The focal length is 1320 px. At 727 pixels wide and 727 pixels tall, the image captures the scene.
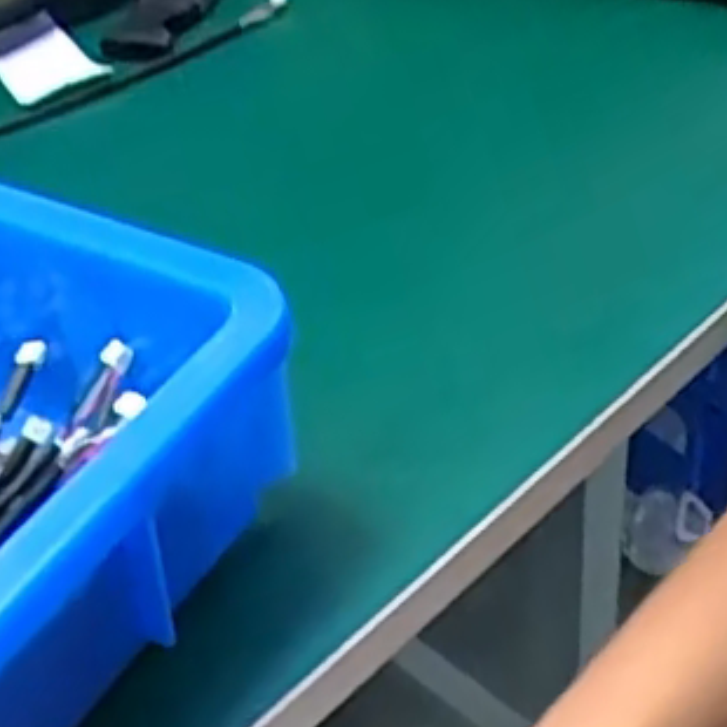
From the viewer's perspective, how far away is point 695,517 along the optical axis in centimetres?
99.6

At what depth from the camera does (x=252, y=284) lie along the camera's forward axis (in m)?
0.34

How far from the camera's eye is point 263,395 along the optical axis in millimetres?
338

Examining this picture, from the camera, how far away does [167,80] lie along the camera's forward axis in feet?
1.93

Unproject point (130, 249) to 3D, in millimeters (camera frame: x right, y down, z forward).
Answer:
(-61, -30, 361)

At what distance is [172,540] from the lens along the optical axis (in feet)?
1.10

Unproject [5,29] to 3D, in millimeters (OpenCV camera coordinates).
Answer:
(-156, -148, 607)

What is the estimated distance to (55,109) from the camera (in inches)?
22.02

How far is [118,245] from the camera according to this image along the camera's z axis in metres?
0.36

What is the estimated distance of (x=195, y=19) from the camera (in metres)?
0.60

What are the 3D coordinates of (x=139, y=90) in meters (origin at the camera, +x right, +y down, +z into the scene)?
(-0.095, -0.117, 0.583)

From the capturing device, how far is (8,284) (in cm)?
43.1

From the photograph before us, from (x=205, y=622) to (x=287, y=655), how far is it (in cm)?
3.0
